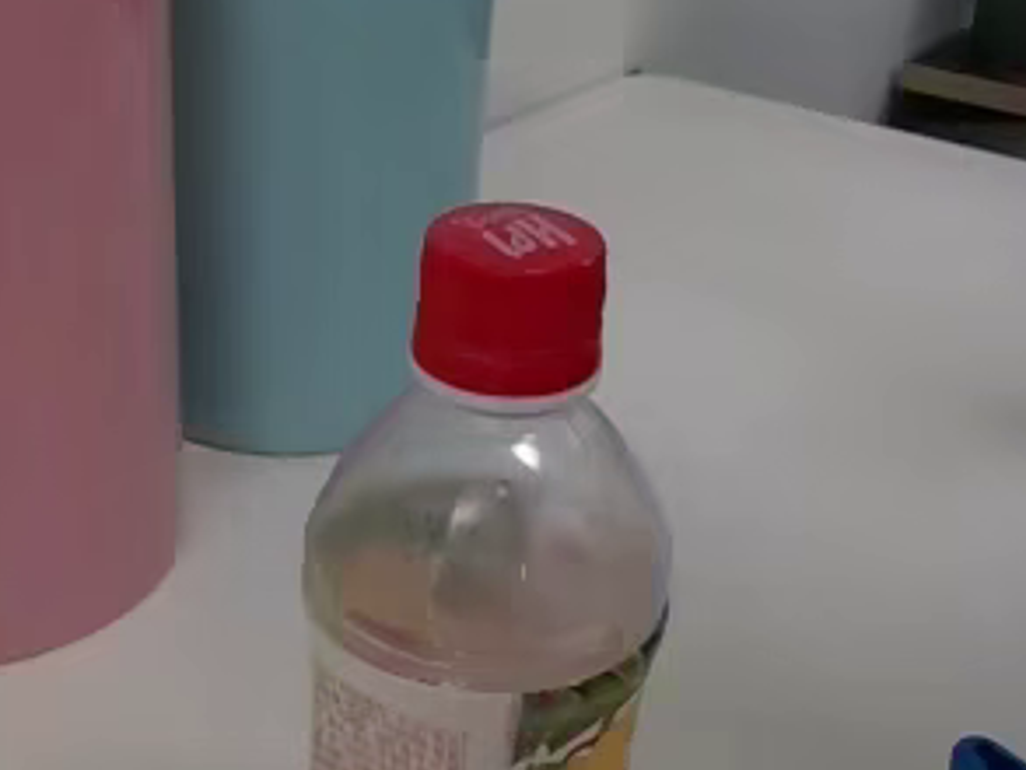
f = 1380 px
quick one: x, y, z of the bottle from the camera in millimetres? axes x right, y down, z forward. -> (6, 32, 226)
